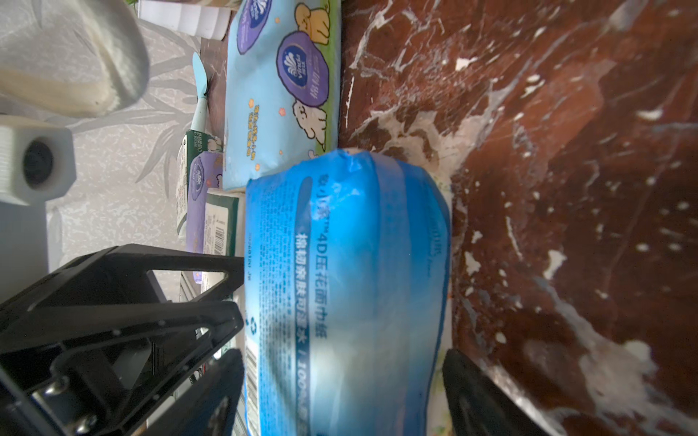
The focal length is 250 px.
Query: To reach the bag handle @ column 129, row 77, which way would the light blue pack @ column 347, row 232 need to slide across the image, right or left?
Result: left
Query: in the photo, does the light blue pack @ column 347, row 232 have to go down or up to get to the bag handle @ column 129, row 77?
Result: up
